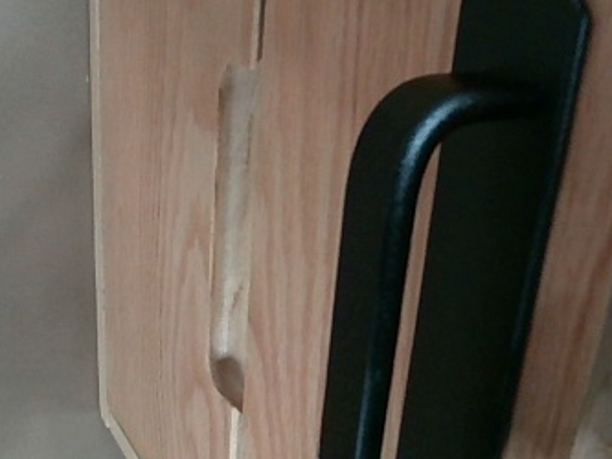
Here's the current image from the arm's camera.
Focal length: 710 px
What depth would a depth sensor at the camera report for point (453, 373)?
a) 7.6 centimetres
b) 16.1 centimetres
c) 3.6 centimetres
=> b
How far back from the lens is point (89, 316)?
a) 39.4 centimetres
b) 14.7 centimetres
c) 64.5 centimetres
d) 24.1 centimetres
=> a
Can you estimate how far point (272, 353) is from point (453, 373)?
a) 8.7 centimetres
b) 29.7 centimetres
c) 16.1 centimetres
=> a
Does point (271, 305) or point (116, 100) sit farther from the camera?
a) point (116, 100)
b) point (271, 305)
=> a
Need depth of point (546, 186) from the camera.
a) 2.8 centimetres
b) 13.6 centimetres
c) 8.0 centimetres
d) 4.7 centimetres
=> b
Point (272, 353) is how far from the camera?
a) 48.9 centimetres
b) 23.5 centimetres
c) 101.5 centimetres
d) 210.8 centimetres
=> b
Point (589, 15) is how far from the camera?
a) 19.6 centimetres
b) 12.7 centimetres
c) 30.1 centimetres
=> b
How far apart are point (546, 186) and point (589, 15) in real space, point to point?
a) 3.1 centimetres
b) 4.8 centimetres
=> a
